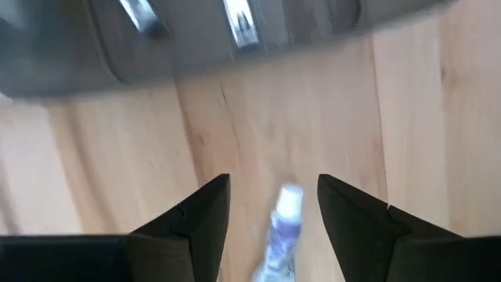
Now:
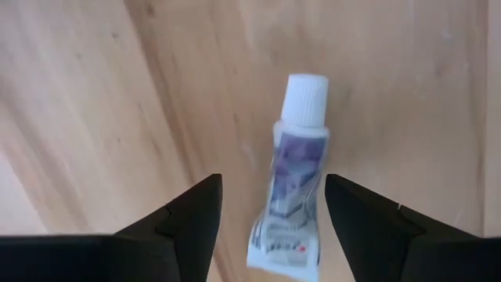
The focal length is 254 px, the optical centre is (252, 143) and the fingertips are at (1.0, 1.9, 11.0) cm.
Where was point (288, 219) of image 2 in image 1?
[278, 272]
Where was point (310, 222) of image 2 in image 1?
[291, 273]
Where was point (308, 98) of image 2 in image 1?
[293, 201]
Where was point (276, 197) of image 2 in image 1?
[271, 258]
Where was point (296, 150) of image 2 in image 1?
[285, 231]
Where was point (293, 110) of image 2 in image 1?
[284, 207]
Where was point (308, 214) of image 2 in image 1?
[290, 268]
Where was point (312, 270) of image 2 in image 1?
out of view
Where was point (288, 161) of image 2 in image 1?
[280, 236]
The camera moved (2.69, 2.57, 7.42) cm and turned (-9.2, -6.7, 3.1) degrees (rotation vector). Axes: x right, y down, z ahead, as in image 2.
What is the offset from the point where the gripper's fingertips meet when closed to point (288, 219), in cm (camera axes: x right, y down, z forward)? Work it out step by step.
Same point in image 1: (278, 272)
Lens distortion: small
With the camera's turn undone = (278, 272) rotated by (9.2, 6.7, -3.1) degrees = (311, 224)
Parallax in x = 311 - 288 = 23 px
Pixels from centre = 311 - 252 = 59 px
Depth = (focal length · move right - pixels from centre · move ahead) / parallax = (254 · 2.69 - 59 · 7.42) / 23 = (683.26 - 437.78) / 23 = 245.48 / 23 = 10.7 cm
Right of the camera = (x - centre x) · depth / focal length = (288 - 252) · 10.7 / 254 = 1.5 cm
Down from the camera = (y - centre y) · depth / focal length = (219 - 143) · 10.7 / 254 = 3.2 cm
From the fingertips = (right, down, depth) - fingertips = (1.5, 3.2, 10.7) - (1.0, 1.9, 11.0) = (0.5, 1.3, -0.3) cm
Is that point where the fingertips would close? maybe
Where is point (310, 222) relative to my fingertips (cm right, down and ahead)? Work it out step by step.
Same point in image 1: (291, 273)
Lens distortion: small
With the camera's turn undone = (291, 273) rotated by (9.2, 6.7, -3.1) degrees = (324, 225)
Parallax in x = 324 - 310 = 14 px
Pixels from centre = 324 - 252 = 72 px
Depth = (focal length · move right - pixels from centre · move ahead) / parallax = (254 · 2.69 - 72 · 7.42) / 14 = (683.26 - 534.24) / 14 = 149.02 / 14 = 10.6 cm
Right of the camera = (x - centre x) · depth / focal length = (310 - 252) · 10.6 / 254 = 2.4 cm
Down from the camera = (y - centre y) · depth / focal length = (222 - 143) · 10.6 / 254 = 3.3 cm
From the fingertips = (right, down, depth) - fingertips = (2.4, 3.3, 10.6) - (1.0, 1.9, 11.0) = (1.4, 1.4, -0.4) cm
Is that point where the fingertips would close? maybe
